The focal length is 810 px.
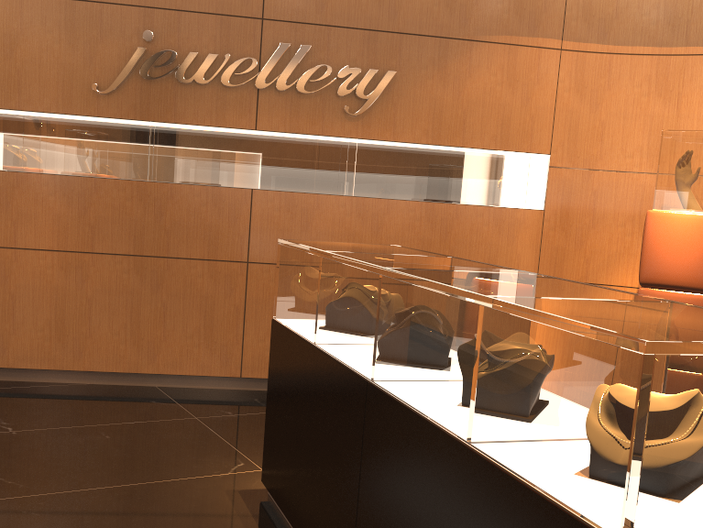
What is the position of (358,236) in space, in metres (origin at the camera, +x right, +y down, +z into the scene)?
(0.05, -0.20, 5.83)

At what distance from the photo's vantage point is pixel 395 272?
248cm

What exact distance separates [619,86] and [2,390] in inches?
188

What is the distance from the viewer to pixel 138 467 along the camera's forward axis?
406 cm

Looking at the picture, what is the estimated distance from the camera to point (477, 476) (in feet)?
6.39

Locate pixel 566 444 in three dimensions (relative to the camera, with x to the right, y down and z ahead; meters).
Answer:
(0.43, 0.36, 1.64)

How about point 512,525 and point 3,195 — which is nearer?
point 512,525

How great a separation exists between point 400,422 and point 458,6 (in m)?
4.14

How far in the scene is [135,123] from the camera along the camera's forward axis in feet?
18.1

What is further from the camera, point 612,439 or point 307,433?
point 307,433

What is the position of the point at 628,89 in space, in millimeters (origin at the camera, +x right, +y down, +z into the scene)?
(1988, -1252, 5964)

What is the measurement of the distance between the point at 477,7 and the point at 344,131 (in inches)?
50.5

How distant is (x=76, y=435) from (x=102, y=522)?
1.23m

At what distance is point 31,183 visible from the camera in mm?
5427

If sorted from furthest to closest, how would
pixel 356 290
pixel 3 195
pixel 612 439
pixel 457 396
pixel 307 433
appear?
1. pixel 3 195
2. pixel 307 433
3. pixel 356 290
4. pixel 457 396
5. pixel 612 439

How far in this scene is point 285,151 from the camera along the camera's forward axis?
5694 millimetres

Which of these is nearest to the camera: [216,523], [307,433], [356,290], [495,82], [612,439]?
[612,439]

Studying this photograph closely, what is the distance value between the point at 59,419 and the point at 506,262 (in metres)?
3.28

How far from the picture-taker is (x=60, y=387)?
217 inches

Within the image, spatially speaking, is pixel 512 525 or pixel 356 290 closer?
pixel 512 525

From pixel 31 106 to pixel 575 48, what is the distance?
12.5ft

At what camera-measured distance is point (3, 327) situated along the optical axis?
5.48 metres

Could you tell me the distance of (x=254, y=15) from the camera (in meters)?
5.57
